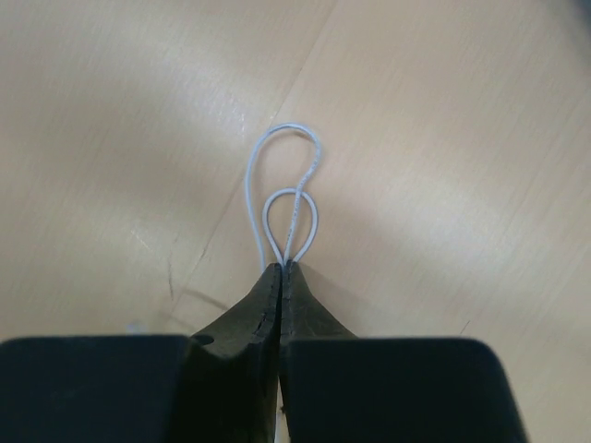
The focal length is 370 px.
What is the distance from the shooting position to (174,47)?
0.144m

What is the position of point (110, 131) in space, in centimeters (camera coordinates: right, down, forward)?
(-7.7, -3.8, 14.9)

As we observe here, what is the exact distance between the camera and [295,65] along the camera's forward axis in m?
0.143

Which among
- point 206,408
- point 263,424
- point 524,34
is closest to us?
point 206,408

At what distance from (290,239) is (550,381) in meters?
0.127

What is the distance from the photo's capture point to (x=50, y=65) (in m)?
0.147

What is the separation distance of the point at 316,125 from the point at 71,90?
3.99 inches

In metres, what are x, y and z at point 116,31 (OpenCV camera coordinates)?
(-0.072, -0.077, 0.144)

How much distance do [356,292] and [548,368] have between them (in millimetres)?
89

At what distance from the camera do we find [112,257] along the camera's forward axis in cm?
15.5

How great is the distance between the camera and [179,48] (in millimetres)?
144

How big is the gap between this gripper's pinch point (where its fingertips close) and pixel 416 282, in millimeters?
55

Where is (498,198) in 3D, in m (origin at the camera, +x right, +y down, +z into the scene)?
(0.081, -0.010, 0.146)

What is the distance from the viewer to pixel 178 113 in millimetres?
147

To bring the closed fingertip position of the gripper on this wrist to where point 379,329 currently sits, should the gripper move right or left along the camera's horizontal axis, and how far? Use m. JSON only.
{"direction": "right", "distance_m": 0.040}

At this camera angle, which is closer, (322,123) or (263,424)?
(263,424)

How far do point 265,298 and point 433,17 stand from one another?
12.4 cm

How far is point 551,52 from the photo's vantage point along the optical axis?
13.9 cm

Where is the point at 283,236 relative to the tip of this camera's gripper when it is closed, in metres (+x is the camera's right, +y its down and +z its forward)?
(-0.001, -0.014, 0.003)

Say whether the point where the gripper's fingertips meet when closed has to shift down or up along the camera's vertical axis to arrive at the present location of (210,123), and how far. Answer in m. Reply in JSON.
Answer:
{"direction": "up", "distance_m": 0.060}

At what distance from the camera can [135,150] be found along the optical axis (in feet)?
0.491

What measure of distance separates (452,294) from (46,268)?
17.4 cm

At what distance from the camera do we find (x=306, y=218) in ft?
0.494

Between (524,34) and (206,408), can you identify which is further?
(524,34)

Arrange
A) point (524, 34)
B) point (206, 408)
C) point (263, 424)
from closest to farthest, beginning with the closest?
point (206, 408) → point (263, 424) → point (524, 34)

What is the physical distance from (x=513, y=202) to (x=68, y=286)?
0.191m

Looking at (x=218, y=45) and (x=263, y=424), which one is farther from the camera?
(x=218, y=45)
